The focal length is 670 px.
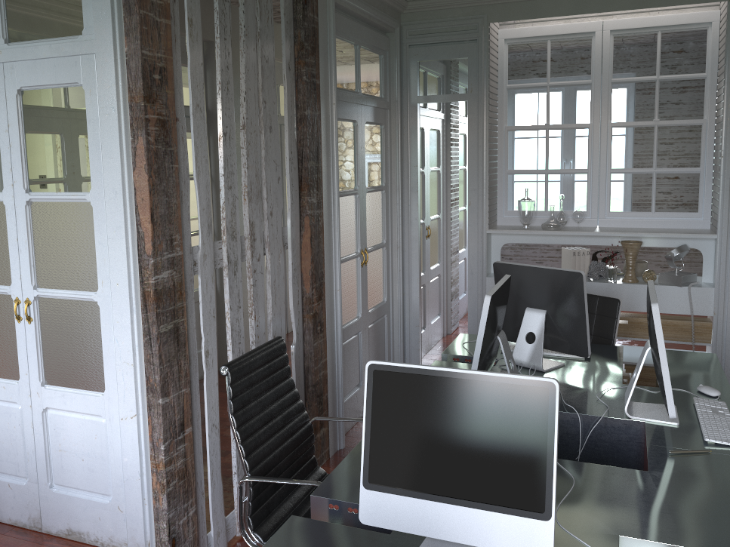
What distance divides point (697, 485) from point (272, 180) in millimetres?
2176

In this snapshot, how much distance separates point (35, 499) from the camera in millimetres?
3206

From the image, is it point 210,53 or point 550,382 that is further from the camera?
point 210,53

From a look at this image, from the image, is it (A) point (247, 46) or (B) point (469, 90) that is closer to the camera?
(A) point (247, 46)

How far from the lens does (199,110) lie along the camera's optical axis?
267 centimetres

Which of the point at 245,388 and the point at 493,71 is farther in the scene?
the point at 493,71

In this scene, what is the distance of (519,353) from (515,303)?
243mm

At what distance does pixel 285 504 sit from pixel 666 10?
4.10 meters

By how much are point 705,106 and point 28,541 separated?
15.6ft

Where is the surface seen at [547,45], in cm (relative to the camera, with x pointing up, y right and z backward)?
(166, 133, -481)

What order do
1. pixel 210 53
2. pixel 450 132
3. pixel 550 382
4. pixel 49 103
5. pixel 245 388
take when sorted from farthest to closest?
pixel 450 132, pixel 210 53, pixel 49 103, pixel 245 388, pixel 550 382

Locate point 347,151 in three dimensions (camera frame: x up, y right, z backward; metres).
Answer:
(0.77, -0.11, -4.15)

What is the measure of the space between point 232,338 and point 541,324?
143cm

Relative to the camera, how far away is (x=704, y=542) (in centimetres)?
177

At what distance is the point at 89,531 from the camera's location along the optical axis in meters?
3.11

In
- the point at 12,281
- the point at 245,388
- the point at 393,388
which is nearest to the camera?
the point at 393,388

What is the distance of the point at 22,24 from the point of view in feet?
9.18

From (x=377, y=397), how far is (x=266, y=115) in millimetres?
1858

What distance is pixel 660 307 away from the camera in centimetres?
451

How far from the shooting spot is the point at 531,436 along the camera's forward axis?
1596 millimetres

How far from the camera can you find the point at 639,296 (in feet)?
14.9

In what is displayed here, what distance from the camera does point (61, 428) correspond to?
3.09m

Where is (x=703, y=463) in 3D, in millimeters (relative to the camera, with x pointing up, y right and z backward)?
(-616, 1100, -2209)
